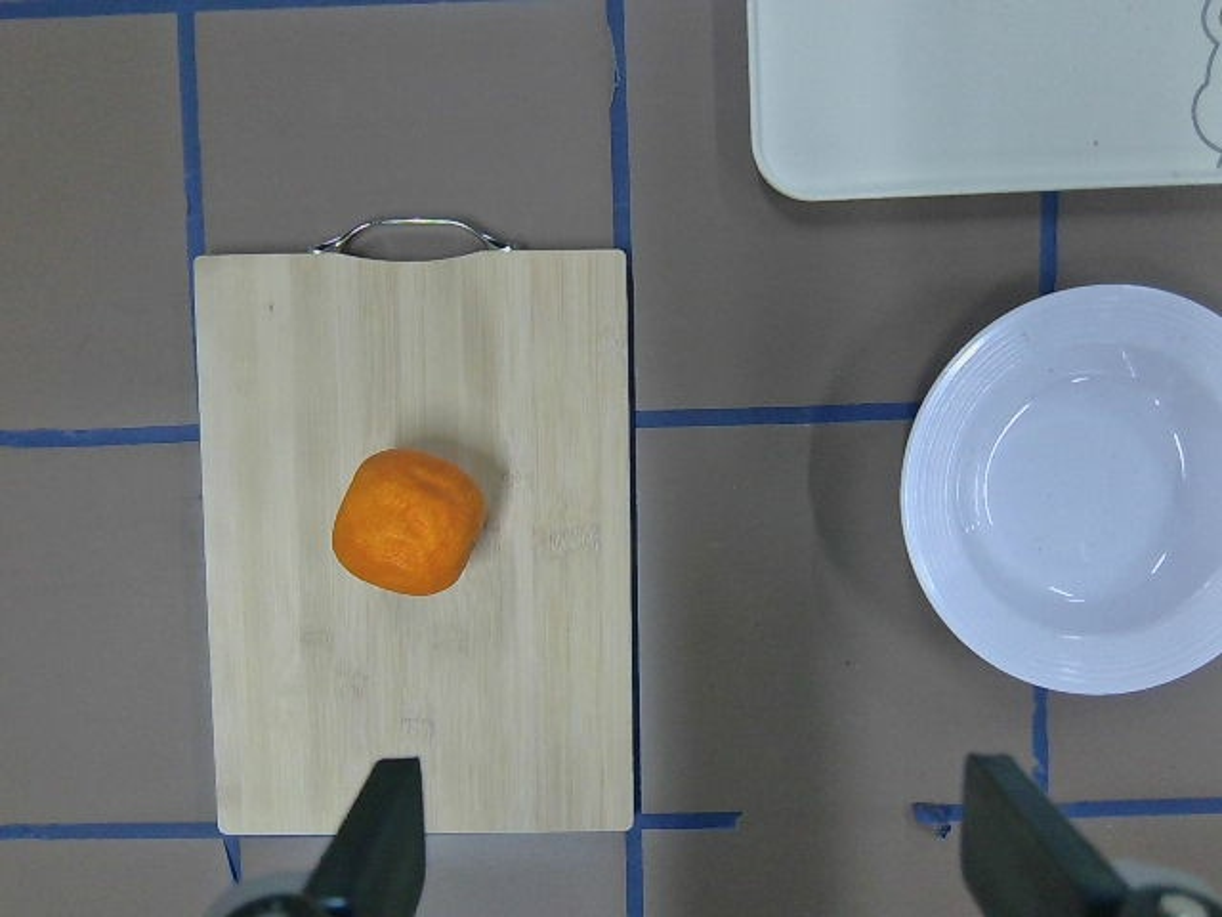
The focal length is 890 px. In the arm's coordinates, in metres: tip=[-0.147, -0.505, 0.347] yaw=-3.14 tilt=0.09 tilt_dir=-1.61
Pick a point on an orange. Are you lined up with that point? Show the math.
Orange: pixel (413, 511)
Spot straight below the gripper: (641, 544)
Offset right in the image ≈ -0.113 m
Offset up in the image ≈ 0.028 m
Image right, in the arm's axes = (cos(yaw), sin(yaw)) = (cos(-3.14), sin(-3.14)) = (-1.000, -0.002)
Image up, in the arm's axes = (-sin(yaw), cos(yaw)) = (0.002, -1.000)
Move = offset right × image right + offset up × image up = -0.113 × (-1.000, -0.002) + 0.028 × (0.002, -1.000) = (0.113, -0.028) m
Goal = tip + move = (-0.147, -0.505) + (0.113, -0.028) = (-0.034, -0.533) m
Distance to move = √(0.113² + (-0.028)²) = 0.116 m
Lined up (within 0.02 m)? 0.116 ≥ 0.02, so no
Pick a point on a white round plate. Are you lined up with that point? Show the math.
White round plate: pixel (1062, 486)
Spot straight below the gripper: (641, 544)
Offset right in the image ≈ 0.240 m
Offset up in the image ≈ 0.029 m
Image right, in the arm's axes = (cos(yaw), sin(yaw)) = (cos(-3.14), sin(-3.14)) = (-1.000, -0.002)
Image up, in the arm's axes = (-sin(yaw), cos(yaw)) = (0.002, -1.000)
Move = offset right × image right + offset up × image up = 0.240 × (-1.000, -0.002) + 0.029 × (0.002, -1.000) = (-0.240, -0.029) m
Goal = tip + move = (-0.147, -0.505) + (-0.240, -0.029) = (-0.387, -0.534) m
Distance to move = √((-0.240)² + (-0.029)²) = 0.242 m
Lined up (within 0.02 m)? 0.242 ≥ 0.02, so no
